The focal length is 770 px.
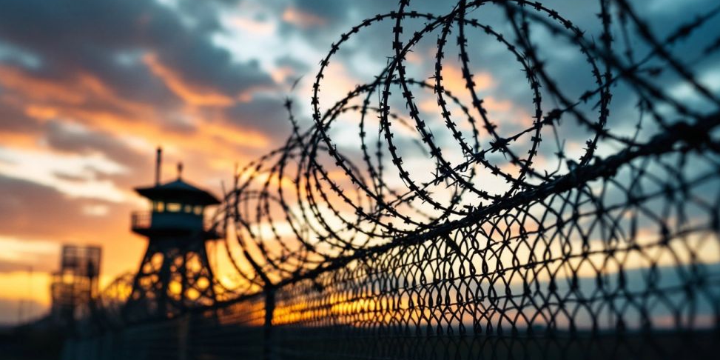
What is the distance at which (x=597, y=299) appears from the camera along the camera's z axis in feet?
7.09

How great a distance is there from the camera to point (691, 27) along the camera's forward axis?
5.93 feet

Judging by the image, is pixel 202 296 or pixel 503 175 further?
pixel 202 296

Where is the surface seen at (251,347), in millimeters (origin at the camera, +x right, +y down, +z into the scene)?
(-1021, 1566, 7195)

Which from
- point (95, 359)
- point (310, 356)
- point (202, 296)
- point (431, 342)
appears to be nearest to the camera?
point (431, 342)

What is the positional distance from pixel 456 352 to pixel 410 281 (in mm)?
716

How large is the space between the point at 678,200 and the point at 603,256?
36cm

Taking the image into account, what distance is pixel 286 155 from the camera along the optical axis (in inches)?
201

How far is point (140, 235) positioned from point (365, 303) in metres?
35.0

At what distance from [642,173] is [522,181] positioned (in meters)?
0.86

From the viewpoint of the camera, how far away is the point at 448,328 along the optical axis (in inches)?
131

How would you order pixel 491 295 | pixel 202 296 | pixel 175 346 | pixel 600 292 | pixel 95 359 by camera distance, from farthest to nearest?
pixel 95 359
pixel 175 346
pixel 202 296
pixel 491 295
pixel 600 292

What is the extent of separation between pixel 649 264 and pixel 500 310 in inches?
37.0

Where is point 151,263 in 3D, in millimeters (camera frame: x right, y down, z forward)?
(-10561, 4213, 38745)

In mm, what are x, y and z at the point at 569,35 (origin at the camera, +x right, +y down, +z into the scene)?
(499, -343, 1830)

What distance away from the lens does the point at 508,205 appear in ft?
9.48

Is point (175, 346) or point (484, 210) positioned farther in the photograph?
point (175, 346)

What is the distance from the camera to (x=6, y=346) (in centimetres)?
7902

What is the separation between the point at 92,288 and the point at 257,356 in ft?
137

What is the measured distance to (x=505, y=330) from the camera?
2.83 metres

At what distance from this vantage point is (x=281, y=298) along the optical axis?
21.6ft

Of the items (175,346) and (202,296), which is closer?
(202,296)

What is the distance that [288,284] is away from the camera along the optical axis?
6271mm
